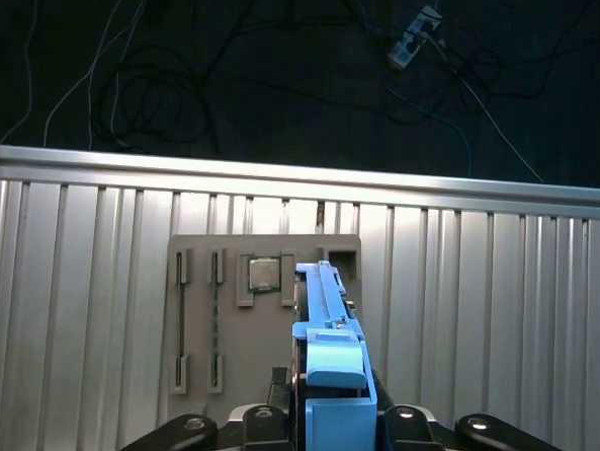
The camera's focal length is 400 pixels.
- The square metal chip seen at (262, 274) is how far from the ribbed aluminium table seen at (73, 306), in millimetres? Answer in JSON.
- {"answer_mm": 204}
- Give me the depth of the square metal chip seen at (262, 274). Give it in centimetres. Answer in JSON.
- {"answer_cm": 42.6}
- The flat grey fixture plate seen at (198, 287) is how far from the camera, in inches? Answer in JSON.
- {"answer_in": 16.8}
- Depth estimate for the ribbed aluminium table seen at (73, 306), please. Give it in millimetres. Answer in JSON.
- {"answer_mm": 424}
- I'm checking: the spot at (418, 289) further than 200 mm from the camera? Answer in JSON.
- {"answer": true}
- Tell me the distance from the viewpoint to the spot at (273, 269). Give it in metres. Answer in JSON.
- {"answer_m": 0.428}
